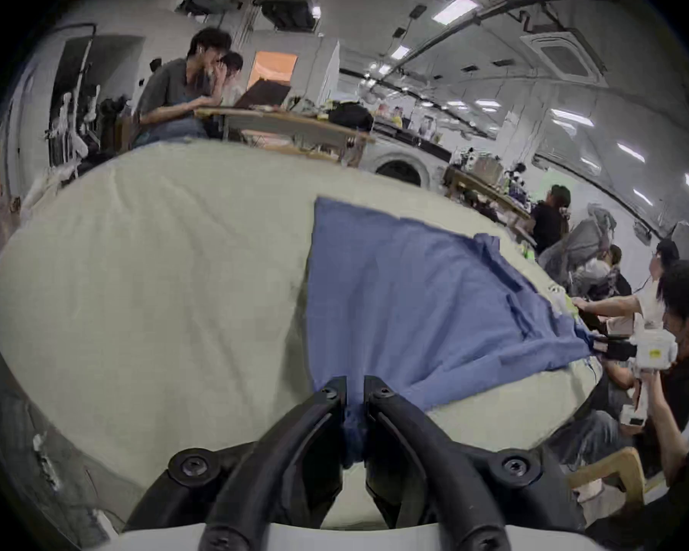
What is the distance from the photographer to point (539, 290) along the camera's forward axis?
0.546m

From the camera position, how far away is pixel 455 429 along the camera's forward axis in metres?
0.165

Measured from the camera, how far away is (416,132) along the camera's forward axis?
3.956 feet

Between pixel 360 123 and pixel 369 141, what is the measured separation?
0.422 ft

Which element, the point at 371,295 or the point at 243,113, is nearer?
the point at 371,295

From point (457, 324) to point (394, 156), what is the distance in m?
1.304

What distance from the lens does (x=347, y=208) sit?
436mm

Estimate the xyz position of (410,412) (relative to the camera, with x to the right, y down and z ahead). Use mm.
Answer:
(25, 52, 70)

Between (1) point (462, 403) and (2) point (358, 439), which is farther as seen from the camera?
(1) point (462, 403)

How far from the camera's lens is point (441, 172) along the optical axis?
129.5cm

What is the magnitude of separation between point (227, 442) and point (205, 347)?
84 millimetres

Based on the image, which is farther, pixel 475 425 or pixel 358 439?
pixel 475 425

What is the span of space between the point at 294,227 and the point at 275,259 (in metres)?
0.096

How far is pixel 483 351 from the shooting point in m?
0.214

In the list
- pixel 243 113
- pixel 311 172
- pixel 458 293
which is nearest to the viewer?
pixel 458 293

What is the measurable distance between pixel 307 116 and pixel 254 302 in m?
1.318

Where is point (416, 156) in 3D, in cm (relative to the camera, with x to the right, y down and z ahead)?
(45.6, -77.4, 122.9)

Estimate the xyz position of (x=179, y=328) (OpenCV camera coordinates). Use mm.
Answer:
(-155, 48, 164)

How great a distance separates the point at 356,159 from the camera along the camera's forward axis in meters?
1.278

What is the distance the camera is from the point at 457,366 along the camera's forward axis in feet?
0.628

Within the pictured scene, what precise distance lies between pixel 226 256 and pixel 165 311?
0.108 meters

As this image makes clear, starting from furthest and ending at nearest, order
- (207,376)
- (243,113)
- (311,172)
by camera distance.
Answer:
(243,113), (311,172), (207,376)

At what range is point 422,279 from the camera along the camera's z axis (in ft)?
0.974
